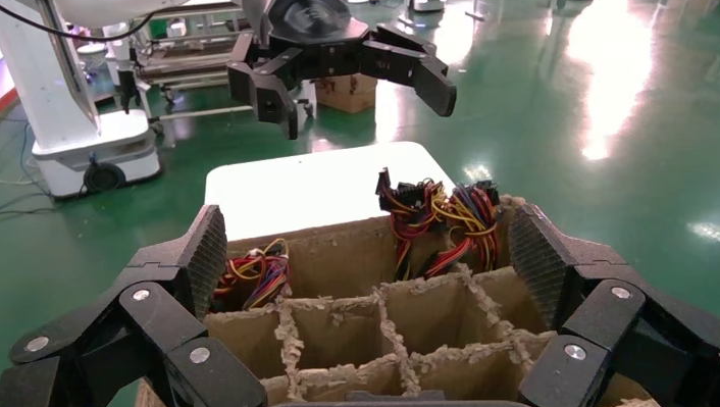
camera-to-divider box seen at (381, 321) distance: 0.41 m.
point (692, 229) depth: 2.11 m.
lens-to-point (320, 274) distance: 0.50 m.
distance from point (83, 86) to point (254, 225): 1.91 m.
